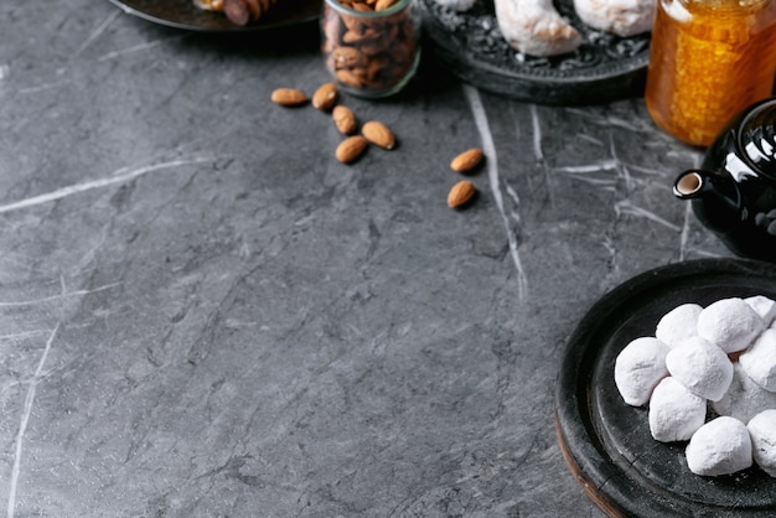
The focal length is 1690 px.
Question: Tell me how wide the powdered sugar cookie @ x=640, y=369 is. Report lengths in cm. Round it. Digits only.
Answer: 4

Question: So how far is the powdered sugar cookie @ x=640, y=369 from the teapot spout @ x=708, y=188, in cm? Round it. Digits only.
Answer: 13

